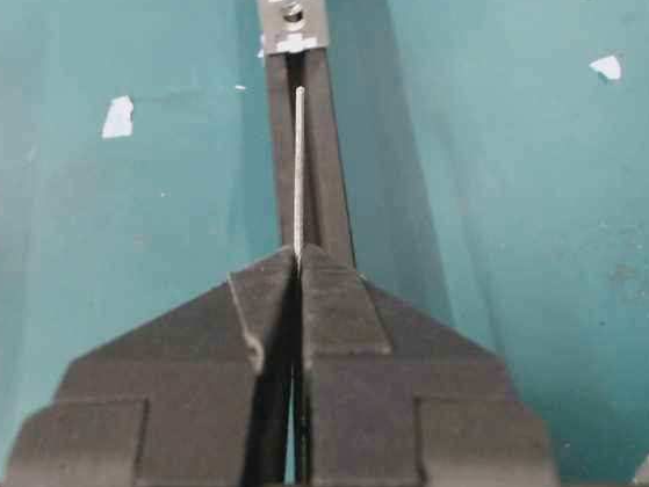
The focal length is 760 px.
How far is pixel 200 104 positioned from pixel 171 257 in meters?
0.065

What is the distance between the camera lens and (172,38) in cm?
29.7

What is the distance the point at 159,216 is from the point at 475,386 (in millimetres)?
192

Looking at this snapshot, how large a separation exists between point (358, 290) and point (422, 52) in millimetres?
188

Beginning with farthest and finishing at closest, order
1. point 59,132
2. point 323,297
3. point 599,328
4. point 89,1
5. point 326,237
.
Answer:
point 89,1
point 59,132
point 599,328
point 326,237
point 323,297

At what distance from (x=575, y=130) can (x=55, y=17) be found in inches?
8.24

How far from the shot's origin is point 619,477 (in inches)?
7.99

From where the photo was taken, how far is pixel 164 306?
0.781 feet

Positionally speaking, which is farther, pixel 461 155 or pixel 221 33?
pixel 221 33

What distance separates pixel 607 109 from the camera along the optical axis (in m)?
0.264

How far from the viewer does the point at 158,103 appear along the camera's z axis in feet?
0.922

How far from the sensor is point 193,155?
0.878 feet

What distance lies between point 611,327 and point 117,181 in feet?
0.555

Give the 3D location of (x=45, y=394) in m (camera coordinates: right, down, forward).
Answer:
(-0.084, 0.046, 0.226)

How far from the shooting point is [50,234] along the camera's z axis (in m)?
0.255

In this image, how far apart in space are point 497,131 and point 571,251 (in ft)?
0.169

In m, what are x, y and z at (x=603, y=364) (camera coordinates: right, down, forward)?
(0.080, 0.035, 0.219)

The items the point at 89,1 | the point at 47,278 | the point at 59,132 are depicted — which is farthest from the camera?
the point at 89,1

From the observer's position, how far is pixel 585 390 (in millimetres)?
215

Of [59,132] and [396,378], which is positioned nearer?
[396,378]

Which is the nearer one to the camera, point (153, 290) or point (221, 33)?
point (153, 290)

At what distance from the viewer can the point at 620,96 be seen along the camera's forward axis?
0.874 feet

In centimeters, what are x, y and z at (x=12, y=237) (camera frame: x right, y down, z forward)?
(-10.7, -0.2, 25.6)
